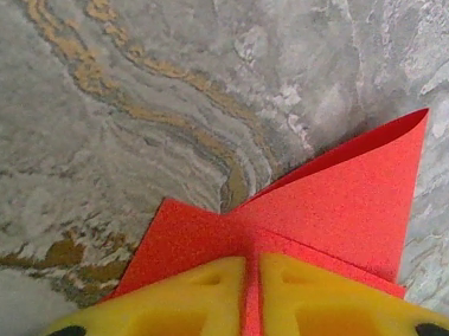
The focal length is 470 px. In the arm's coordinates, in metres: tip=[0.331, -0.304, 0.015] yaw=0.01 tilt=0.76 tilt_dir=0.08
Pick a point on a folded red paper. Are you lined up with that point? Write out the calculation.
Folded red paper: at (353, 199)
Where the gripper would land if it went straight down: (240, 274)
Error right in the image ≈ 0.033 m
Error up in the image ≈ 0.004 m
Image right, in the arm's axes = (cos(yaw), sin(yaw)) = (cos(0.01), sin(0.01)) = (1.000, 0.010)
Image up, in the arm's axes = (-sin(yaw), cos(yaw)) = (-0.010, 1.000)
Move = error right × image right + error up × image up = 0.033 × (1.000, 0.010) + 0.004 × (-0.010, 1.000) = (0.033, 0.004) m
Goal = tip + move = (0.331, -0.304) + (0.033, 0.004) = (0.364, -0.300) m
Length of the move = √(0.033² + 0.004²) = 0.033 m
Lined up (within 0.02 m)? 0.033 ≥ 0.02, so no
